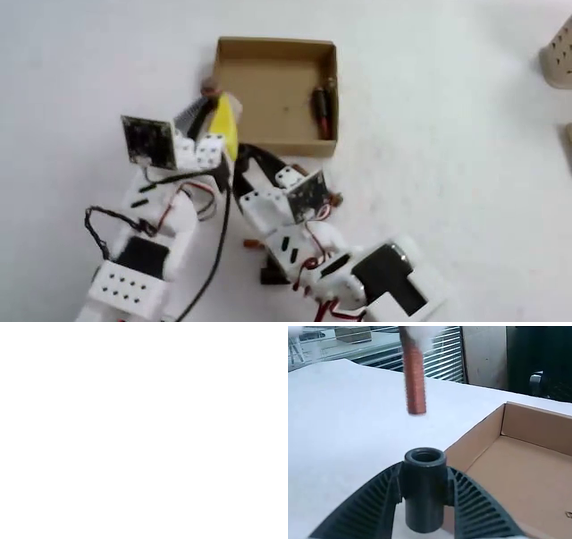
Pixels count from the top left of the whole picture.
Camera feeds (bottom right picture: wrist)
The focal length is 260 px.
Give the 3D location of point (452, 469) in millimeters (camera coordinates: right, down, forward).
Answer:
(11, 18, 129)

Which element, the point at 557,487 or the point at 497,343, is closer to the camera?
the point at 557,487

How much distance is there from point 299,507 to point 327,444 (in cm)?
10.5

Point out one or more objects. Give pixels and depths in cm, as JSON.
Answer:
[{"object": "black sleeve", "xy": [425, 492], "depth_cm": 12.0}]

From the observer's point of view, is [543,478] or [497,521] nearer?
[497,521]

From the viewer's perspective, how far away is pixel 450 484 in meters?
0.121

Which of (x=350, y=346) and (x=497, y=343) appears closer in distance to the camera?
(x=350, y=346)

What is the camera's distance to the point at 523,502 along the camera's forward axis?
0.705 ft

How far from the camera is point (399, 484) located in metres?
0.122

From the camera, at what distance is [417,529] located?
0.128 m

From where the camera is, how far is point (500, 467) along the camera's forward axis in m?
0.253

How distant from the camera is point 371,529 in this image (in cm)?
8.9

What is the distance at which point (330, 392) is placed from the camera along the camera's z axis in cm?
47.8

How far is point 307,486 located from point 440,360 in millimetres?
756

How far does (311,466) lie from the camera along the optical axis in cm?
28.3

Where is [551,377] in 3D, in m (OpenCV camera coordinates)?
(0.320, -0.145, 0.682)

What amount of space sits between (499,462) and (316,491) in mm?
179

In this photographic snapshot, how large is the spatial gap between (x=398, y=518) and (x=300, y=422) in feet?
0.811
